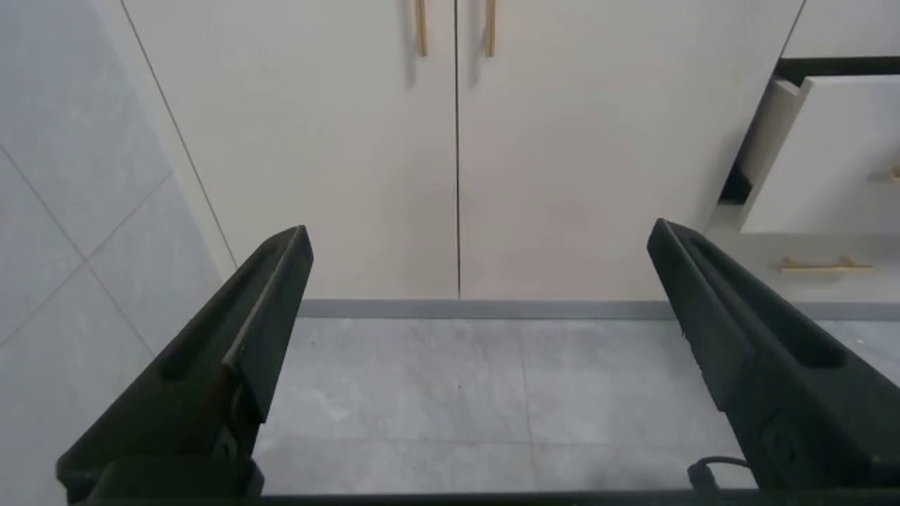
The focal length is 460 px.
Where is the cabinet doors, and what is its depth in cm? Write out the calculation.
Location: (450, 141)
Edge pixels: (189, 149), (456, 149)
Size in pixels = 456 - 189 = 267 px
Real size ≈ 39.6 cm
Depth = focal length · real size / size in pixels = 460 · 39.6 / 267 = 68.2 cm
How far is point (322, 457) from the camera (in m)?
0.769
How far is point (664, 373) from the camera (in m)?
0.885
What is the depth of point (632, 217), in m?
0.751
